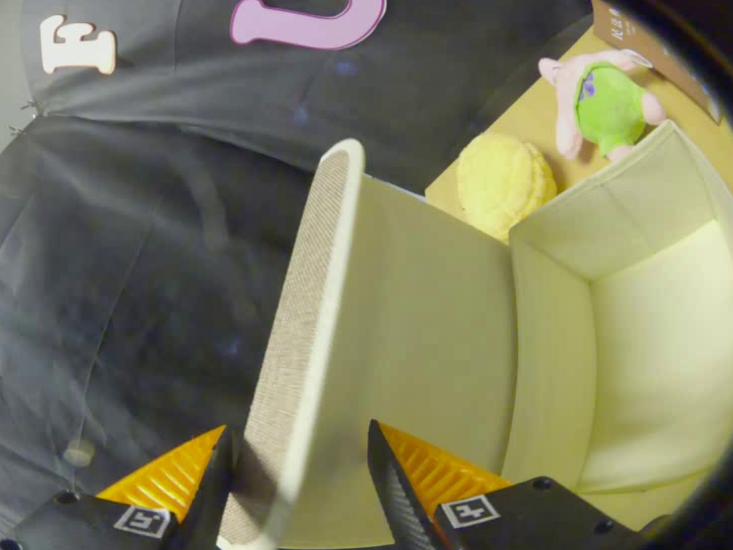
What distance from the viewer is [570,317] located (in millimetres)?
249

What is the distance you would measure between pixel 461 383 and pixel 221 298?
0.54 m

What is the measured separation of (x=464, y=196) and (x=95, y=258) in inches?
27.81

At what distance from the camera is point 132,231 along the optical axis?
1.830ft

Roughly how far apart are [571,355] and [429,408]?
158 millimetres

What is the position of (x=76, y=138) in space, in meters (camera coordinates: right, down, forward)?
(-0.725, -0.453, 0.545)

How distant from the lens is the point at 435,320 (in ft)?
0.61

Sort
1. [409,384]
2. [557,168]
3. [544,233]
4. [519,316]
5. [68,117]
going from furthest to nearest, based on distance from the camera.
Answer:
[68,117] > [557,168] > [544,233] > [519,316] > [409,384]

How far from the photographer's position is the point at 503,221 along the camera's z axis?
1.360 feet

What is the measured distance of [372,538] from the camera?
0.12m

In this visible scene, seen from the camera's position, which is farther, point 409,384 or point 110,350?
point 110,350

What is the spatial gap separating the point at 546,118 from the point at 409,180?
445 mm

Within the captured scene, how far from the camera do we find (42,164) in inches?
19.21

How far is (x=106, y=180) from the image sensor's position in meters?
0.56

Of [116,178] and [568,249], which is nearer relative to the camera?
[568,249]

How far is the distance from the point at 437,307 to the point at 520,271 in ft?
0.29

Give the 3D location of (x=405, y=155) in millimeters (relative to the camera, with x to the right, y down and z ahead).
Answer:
(107, -333, 758)

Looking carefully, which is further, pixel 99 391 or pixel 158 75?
pixel 158 75

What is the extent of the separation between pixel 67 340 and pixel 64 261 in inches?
7.66

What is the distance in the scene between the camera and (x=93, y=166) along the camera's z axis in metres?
0.55

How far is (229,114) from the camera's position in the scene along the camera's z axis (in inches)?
25.90

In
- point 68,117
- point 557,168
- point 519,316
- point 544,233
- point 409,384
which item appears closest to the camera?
point 409,384

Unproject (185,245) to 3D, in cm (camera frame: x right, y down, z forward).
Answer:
(-36.4, -7.5, 59.9)
